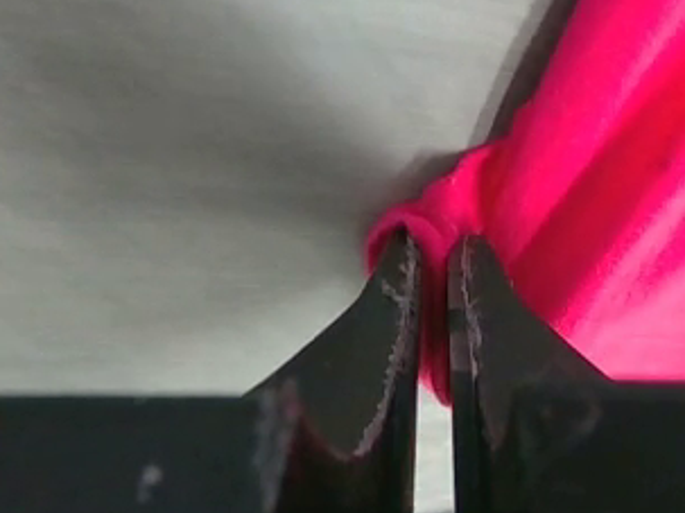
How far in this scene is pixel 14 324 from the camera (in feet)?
0.43

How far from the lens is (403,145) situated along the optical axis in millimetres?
140

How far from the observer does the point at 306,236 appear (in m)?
0.14

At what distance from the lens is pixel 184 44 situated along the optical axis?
0.12 metres

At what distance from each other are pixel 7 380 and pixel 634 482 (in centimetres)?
12.0

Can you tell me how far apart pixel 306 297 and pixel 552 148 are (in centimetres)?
4.8

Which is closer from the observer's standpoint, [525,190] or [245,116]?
[245,116]

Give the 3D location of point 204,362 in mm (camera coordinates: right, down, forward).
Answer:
(-21, 16, 149)

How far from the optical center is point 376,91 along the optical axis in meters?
0.13

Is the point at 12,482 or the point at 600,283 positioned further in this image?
the point at 600,283

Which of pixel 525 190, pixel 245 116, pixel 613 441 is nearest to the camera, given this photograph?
pixel 613 441

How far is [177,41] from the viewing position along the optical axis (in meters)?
0.12

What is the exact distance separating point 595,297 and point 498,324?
0.06m

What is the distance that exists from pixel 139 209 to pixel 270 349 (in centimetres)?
3.6

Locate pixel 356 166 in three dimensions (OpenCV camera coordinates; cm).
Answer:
(0.2, -1.4, 13.9)

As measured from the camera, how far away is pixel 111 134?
0.12 meters

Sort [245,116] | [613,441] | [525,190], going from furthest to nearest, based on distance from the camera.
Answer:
[525,190] → [245,116] → [613,441]

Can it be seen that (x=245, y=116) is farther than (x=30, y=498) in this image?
Yes

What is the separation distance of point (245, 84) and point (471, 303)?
1.72 inches

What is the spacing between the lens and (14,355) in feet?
0.44

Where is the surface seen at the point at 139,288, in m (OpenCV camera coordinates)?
(-0.029, 0.004, 0.137)

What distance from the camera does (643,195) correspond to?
0.498 ft

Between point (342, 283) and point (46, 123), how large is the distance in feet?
0.18
